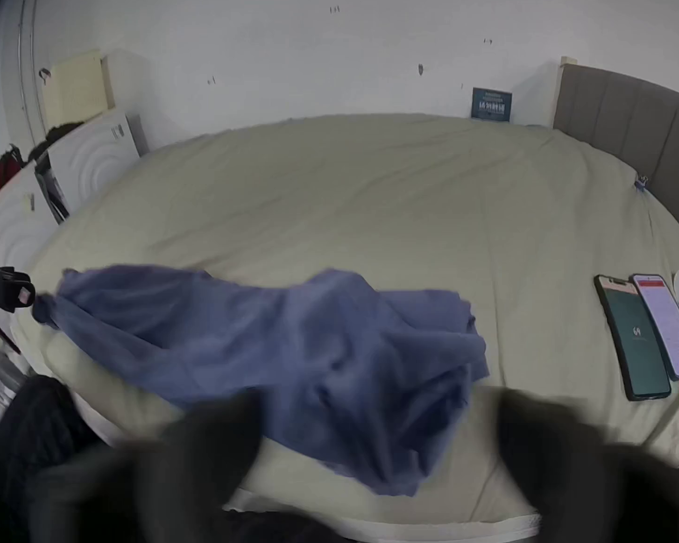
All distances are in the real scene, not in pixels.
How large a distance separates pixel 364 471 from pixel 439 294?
0.514 ft

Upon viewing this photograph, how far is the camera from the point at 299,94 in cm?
100.7

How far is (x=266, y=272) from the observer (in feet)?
1.000

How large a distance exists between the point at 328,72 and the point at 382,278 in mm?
1068

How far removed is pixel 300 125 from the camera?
868 millimetres

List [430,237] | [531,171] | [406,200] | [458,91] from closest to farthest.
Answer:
[430,237], [406,200], [531,171], [458,91]

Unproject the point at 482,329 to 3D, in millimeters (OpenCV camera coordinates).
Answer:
(128, 54, 212)

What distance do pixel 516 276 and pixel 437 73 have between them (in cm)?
101.9

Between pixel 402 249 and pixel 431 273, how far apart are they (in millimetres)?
48

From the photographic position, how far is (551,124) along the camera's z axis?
0.768 meters

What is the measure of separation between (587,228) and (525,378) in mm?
289

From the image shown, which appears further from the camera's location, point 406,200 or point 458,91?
point 458,91

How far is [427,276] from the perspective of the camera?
0.267m

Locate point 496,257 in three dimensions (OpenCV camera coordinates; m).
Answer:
(0.181, -0.017, 0.271)

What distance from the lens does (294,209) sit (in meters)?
0.397

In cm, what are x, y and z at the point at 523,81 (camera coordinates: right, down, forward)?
(72.8, -80.8, 73.0)

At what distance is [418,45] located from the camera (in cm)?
76.7

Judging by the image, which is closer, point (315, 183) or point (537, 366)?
point (537, 366)

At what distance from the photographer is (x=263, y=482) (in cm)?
15.6

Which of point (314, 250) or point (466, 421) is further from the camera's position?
point (314, 250)

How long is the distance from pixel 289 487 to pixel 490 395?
17.0cm

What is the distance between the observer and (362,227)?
34.1 cm

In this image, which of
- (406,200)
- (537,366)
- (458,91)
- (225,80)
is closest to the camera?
(537,366)
